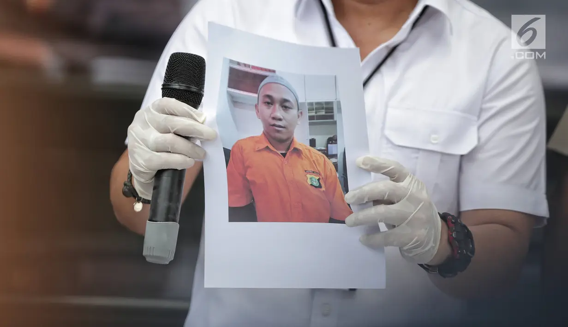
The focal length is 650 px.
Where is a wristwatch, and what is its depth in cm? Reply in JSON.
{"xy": [457, 248], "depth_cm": 82.5}
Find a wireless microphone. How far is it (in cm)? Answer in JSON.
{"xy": [172, 179], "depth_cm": 66.6}
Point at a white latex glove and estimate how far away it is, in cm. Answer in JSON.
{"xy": [396, 211], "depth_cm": 76.4}
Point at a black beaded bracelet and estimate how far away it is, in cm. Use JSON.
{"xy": [133, 192], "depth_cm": 77.6}
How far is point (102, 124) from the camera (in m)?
0.903
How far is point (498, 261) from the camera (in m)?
0.889
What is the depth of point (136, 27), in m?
0.908
